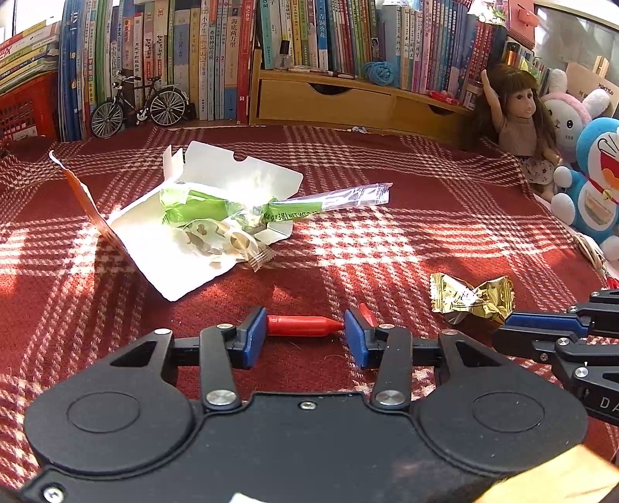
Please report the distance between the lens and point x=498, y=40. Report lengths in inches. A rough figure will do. It's 16 inches away.
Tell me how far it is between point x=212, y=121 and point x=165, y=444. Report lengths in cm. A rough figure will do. It's about 51 centimeters.
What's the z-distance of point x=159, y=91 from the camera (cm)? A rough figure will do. About 39 centimeters from the camera.
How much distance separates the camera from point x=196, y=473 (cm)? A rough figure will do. Approximately 4 centimeters.
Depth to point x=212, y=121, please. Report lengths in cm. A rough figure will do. Somewhere near 46 centimeters.
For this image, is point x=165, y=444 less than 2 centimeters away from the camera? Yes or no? no
